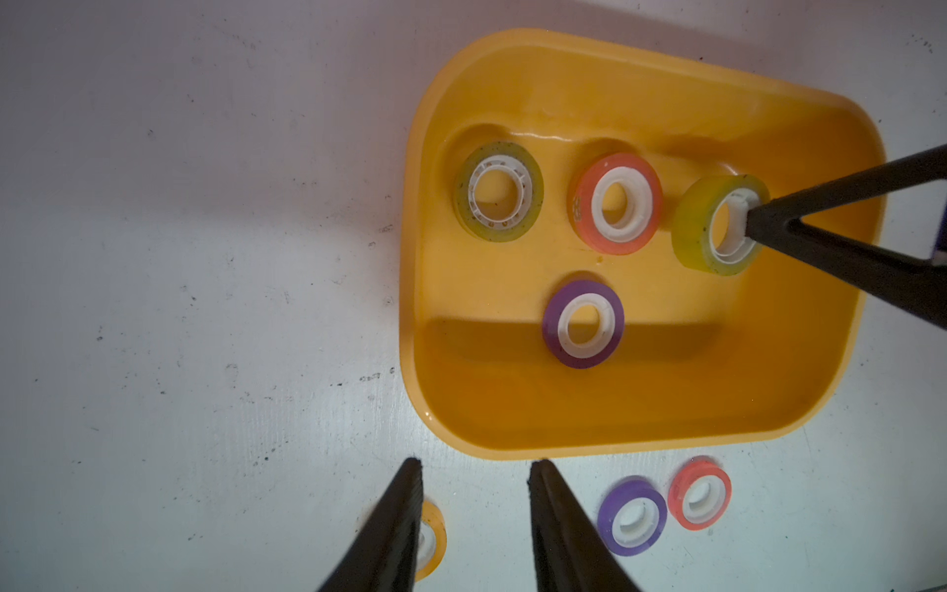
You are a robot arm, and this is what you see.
Q: Would you say the claw sits to the left of the red-orange roll at (581,204)?
A: Yes
Q: If the robot picked up the purple roll at (550,323), which way would it have to carry it in the image to reach the red-orange roll at (581,204), down or up?
A: up
Q: Quick check: is the purple roll at (550,323) left or right of the hand in the frame?
A: right
